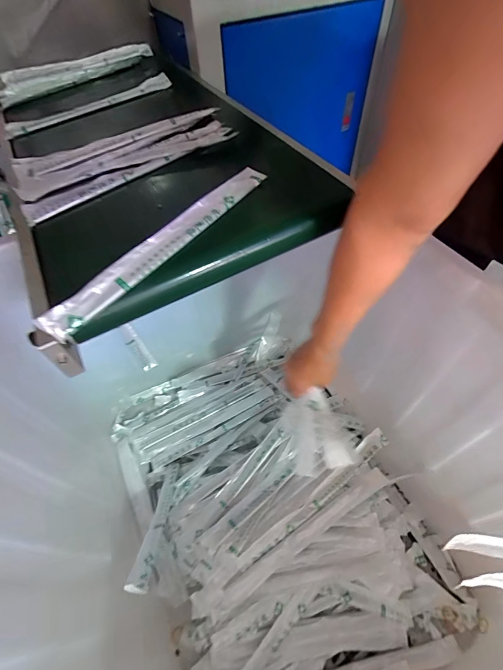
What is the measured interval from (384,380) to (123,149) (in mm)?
515

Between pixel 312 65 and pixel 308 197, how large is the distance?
0.504 meters

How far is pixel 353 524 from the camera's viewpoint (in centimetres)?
48.4

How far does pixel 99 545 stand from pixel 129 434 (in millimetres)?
238

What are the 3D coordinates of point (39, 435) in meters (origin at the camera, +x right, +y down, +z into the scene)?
(-0.275, 0.130, 0.435)

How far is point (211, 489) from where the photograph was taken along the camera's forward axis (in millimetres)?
540

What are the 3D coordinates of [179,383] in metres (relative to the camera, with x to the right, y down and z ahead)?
(-0.158, 0.108, 0.742)

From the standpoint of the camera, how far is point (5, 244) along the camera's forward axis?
426mm

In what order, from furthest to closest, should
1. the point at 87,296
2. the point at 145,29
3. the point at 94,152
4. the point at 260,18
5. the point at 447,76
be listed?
1. the point at 145,29
2. the point at 260,18
3. the point at 94,152
4. the point at 87,296
5. the point at 447,76

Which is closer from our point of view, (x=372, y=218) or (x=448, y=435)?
(x=372, y=218)

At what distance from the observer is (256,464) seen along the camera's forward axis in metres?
0.546

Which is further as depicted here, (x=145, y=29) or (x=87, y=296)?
(x=145, y=29)

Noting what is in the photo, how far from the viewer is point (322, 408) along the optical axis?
45.5 cm

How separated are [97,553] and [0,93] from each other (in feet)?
2.596

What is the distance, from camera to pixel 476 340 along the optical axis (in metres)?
0.376

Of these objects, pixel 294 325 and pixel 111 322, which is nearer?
pixel 111 322

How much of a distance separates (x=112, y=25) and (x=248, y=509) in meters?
0.941

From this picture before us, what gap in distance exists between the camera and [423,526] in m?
0.564

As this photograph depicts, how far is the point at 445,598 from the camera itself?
1.664ft

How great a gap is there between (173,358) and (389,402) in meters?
0.424

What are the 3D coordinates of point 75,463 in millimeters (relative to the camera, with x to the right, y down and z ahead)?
(-261, 191, 497)

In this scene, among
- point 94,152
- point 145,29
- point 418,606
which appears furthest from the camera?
point 145,29

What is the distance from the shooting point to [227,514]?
491 millimetres
